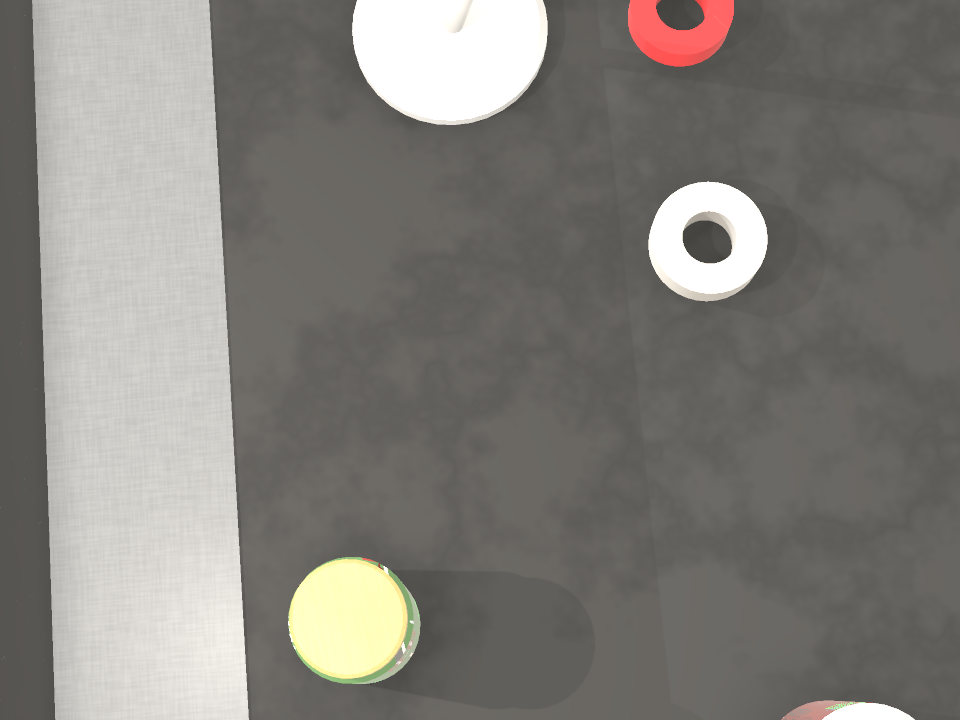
(1) I need to know which of the jar and the roll of tape seen at (721, 212) is farther from the camera.
Solution: The roll of tape
(2) What's the minimum gripper opening that fits around the roll of tape seen at (721, 212)? Give it in cm.
Solution: Roughly 6.7 cm
(3) What's the grasp width for the jar? Give it in cm.
Solution: Roughly 6.8 cm
(4) Please determine how far apart the jar seen at (353, 621) and the roll of tape seen at (721, 212) are. Give it in cm.
Solution: Roughly 33.1 cm
